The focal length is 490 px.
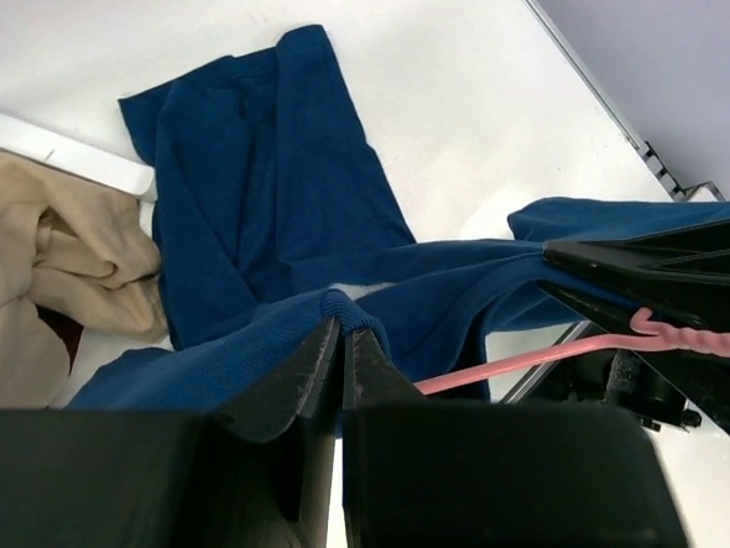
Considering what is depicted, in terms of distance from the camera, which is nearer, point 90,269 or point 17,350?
point 17,350

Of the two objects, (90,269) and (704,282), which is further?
(90,269)

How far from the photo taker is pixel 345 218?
0.49 metres

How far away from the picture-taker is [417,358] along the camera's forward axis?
0.649 feet

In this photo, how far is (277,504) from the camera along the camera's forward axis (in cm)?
5.7

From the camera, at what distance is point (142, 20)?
0.46 m

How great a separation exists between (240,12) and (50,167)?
23.8 centimetres

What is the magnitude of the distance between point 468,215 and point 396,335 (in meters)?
0.35

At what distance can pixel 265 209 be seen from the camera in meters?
0.46

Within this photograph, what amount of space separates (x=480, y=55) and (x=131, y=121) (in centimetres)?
38.0

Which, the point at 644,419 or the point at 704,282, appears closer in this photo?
the point at 704,282

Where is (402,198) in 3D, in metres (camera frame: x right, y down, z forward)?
(0.040, -0.080, 0.514)

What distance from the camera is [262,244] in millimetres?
459

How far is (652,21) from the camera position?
52.2 centimetres

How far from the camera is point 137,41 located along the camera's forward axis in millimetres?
460

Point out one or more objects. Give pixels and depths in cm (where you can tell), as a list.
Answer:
- t-shirt (266, 343)
- table (446, 142): 53.2 cm
- hanger wire (514, 363)

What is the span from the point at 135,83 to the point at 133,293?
203 mm

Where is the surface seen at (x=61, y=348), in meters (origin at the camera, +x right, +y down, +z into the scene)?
(-0.233, 0.057, 0.366)
